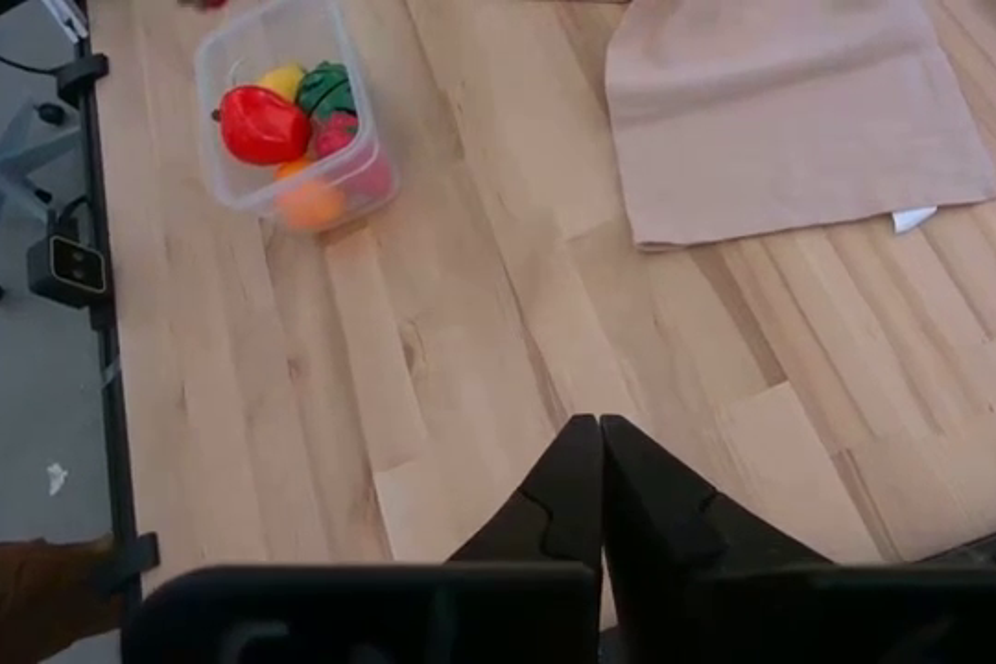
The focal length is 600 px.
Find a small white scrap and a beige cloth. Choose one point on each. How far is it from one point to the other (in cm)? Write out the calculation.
Small white scrap: at (908, 220), depth ≈ 37.7 cm
Beige cloth: at (794, 126), depth ≈ 41.0 cm
Gap across the image ≈ 9.3 cm
Depth gap = 41.0 - 37.7 = 3.3 cm
Straight-line distance = √(gap across the image² + depth gap²) = √(9.3² + 3.3²) = 9.9 cm
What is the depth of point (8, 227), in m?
1.847
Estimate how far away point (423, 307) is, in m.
0.441
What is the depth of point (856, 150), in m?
0.395
